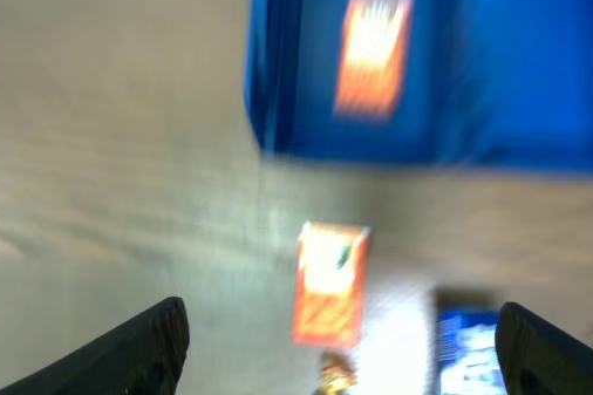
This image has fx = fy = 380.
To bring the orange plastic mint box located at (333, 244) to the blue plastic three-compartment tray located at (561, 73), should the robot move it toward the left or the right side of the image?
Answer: Right.
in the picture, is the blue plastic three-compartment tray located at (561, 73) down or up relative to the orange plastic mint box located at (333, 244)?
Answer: Up.
